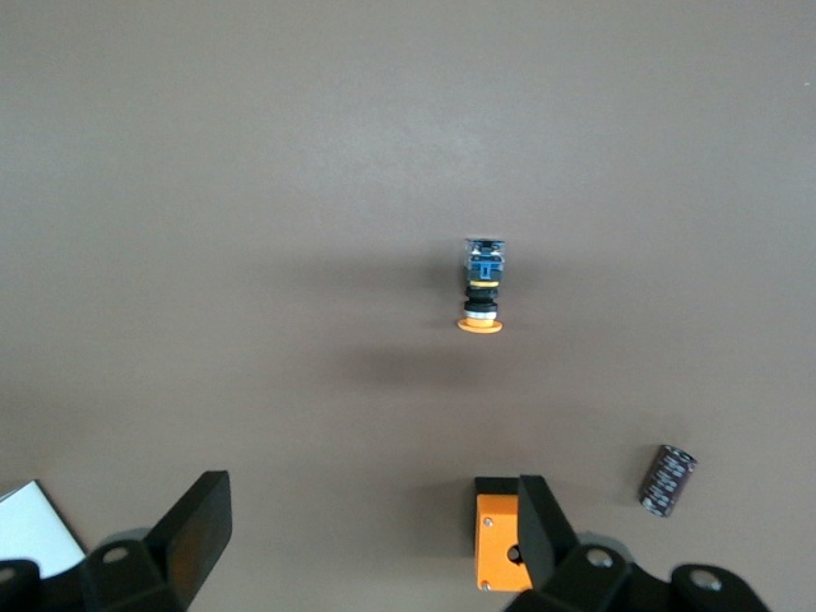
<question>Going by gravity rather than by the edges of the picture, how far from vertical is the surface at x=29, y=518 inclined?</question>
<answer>Roughly 3°</answer>
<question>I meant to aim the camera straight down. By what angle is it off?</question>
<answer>Roughly 12°</answer>
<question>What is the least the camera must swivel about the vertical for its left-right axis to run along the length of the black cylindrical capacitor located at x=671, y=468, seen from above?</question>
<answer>Roughly 71°</answer>
